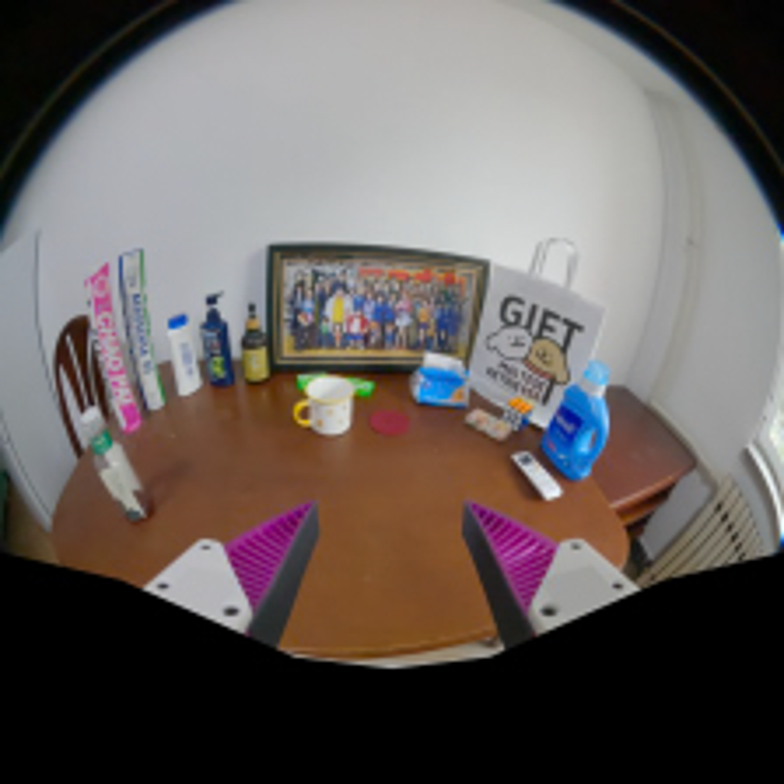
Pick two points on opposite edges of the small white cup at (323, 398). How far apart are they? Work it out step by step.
Physical size ≈ 11.0 cm
Endpoints: (323, 379), (323, 432)
Apparent size = 432 - 379 = 53 px
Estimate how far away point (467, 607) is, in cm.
32.6
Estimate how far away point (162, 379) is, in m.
0.694
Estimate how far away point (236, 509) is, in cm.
41.7
